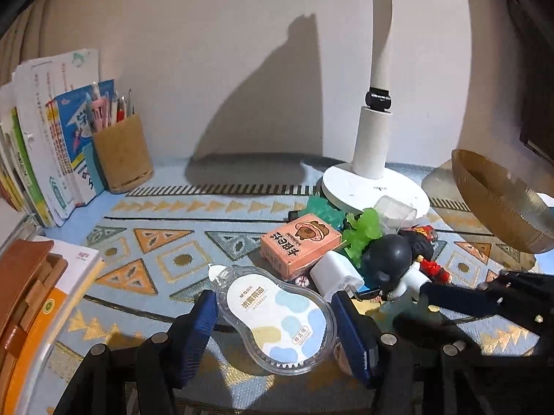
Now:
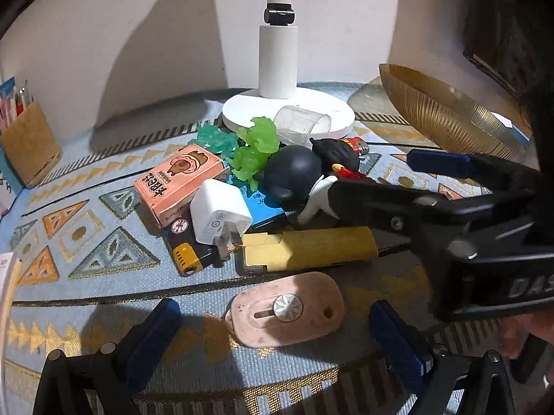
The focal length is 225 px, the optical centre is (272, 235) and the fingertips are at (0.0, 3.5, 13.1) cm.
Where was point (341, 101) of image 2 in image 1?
[418, 186]
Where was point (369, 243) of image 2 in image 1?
[437, 316]
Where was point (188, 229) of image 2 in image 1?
[310, 285]
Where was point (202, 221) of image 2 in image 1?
[333, 283]
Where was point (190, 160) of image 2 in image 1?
[314, 230]
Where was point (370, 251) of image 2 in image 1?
[437, 322]
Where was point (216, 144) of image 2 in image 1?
[329, 218]
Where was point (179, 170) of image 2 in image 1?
[306, 236]
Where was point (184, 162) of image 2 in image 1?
[309, 230]
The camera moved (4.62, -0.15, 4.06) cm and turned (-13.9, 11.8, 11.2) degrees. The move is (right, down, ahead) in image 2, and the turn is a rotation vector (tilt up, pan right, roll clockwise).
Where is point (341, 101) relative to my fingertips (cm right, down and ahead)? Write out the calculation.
Same point in image 1: (418, 186)
Lens distortion: too large to triangulate
Depth by eye ≈ 25.2 cm
Right of the camera ≈ 9.2 cm
Down from the camera ≈ -18.0 cm
From the fingertips = (right, down, depth) − fingertips = (9.2, -18.0, 25.2) − (0.0, 3.5, 13.1) = (9.2, -21.5, 12.1) cm
Would closing now pinch that exact spot? no
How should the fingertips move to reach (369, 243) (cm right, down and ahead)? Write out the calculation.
Same point in image 1: (437, 316)
Lens distortion: too large to triangulate
Depth by eye ≈ 12.8 cm
Right of the camera ≈ 5.9 cm
Down from the camera ≈ 0.4 cm
From the fingertips = (right, down, depth) − fingertips = (5.9, 0.4, 12.8) − (0.0, 3.5, 13.1) = (5.9, -3.1, -0.3) cm
Would closing now pinch that exact spot? no
